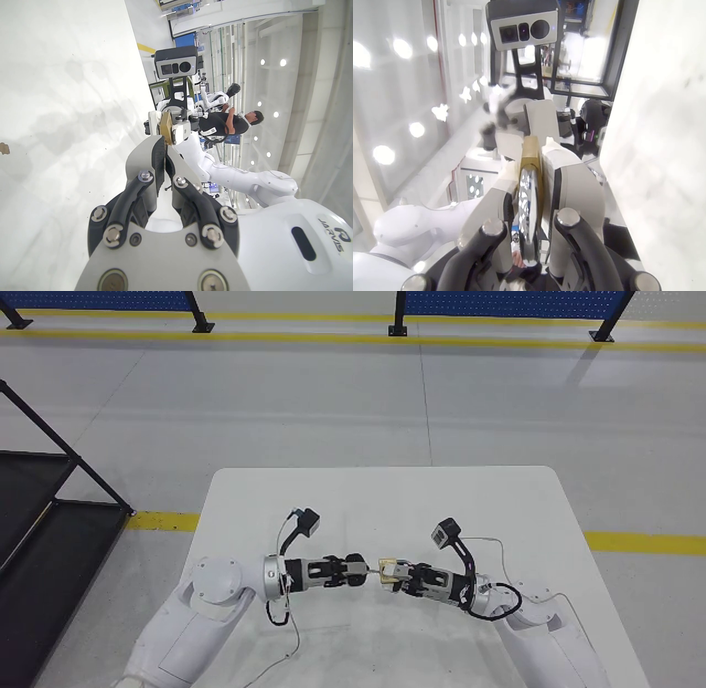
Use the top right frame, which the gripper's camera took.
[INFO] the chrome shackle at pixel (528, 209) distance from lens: 11.1 centimeters
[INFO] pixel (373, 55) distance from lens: 357.5 centimeters
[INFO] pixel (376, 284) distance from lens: 31.2 centimeters
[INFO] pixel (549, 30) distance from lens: 21.4 centimeters
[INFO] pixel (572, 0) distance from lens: 440.3 centimeters
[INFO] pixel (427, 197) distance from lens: 453.3 centimeters
